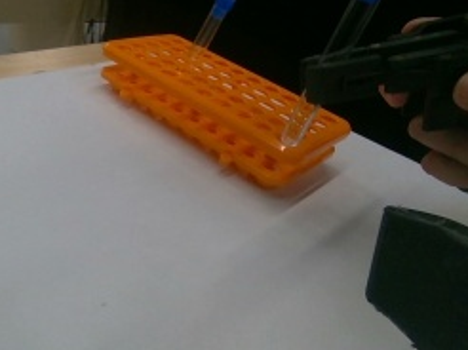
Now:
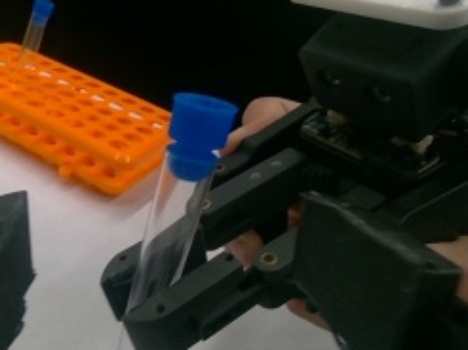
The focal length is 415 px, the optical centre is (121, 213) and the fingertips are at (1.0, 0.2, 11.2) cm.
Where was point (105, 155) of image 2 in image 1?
[271, 145]
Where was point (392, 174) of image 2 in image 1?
out of view
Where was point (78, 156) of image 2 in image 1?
[240, 146]
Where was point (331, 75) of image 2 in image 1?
out of view
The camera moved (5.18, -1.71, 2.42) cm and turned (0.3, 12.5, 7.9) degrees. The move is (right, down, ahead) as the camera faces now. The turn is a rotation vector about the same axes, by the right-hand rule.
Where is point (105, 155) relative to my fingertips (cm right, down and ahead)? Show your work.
In image 1: (271, 145)
Lens distortion: small
Without the rotation = (271, 145) rotated by (-0.3, -12.5, -7.9) degrees = (165, 138)
Parallax in x = 165 - 105 = 60 px
Pixels from centre = 165 - 121 = 44 px
Depth = (focal length * move right - pixels from centre * move ahead) / parallax = (415 * 5.18 - 44 * 2.42) / 60 = (2149.7 - 106.48) / 60 = 2043.22 / 60 = 34.1 cm
Right of the camera = (x - centre x) * depth / focal length = (105 - 121) * 34.1 / 415 = -1.3 cm
Down from the camera = (y - centre y) * depth / focal length = (155 - 213) * 34.1 / 415 = -4.8 cm
Offset = (right, down, depth) - fingertips = (-1.3, -4.8, 34.1) - (1.0, 0.2, 11.2) = (-2.3, -5.0, 22.9) cm
Is that point where the fingertips would close? no
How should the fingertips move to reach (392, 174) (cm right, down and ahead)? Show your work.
In image 1: out of view, so can't triangulate
Depth ~ 13.0 cm
Right of the camera = (x - centre x) * depth / focal length = (392 - 121) * 13.0 / 415 = 8.5 cm
Down from the camera = (y - centre y) * depth / focal length = (174 - 213) * 13.0 / 415 = -1.2 cm
Offset = (right, down, depth) - fingertips = (8.5, -1.2, 13.0) - (1.0, 0.2, 11.2) = (7.5, -1.4, 1.8) cm
Is that point where the fingertips would close? no
